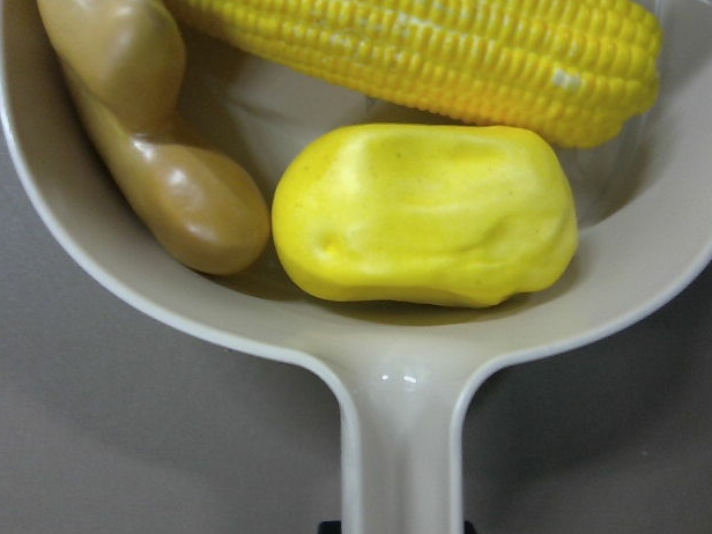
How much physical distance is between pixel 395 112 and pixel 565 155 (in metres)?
0.06

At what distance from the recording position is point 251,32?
15.5cm

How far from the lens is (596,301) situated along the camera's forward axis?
158mm

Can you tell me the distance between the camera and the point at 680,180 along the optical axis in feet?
0.56

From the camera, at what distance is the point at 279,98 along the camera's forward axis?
0.630 feet

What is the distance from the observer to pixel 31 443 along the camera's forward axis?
0.18 metres

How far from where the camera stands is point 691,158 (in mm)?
170

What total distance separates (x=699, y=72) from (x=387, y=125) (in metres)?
0.11

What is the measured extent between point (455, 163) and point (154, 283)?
91 mm

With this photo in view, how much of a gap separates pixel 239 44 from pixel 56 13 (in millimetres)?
49

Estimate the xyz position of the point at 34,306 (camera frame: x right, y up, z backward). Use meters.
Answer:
(-0.114, -0.014, -0.191)

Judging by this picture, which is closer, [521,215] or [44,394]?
[521,215]

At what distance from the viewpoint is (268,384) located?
0.20 m

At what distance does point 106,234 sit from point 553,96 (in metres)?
0.13

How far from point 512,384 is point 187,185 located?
141 millimetres

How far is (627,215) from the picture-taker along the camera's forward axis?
0.598 feet

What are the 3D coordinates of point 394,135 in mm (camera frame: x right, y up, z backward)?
(11, 37, -153)

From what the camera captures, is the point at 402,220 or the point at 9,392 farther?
the point at 9,392

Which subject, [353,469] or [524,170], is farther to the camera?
[524,170]

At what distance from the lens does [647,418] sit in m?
0.22

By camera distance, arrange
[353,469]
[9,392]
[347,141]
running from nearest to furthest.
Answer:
[353,469]
[347,141]
[9,392]

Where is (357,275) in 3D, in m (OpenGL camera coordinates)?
(0.001, -0.003, -0.156)

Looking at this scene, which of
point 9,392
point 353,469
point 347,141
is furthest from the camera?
point 9,392
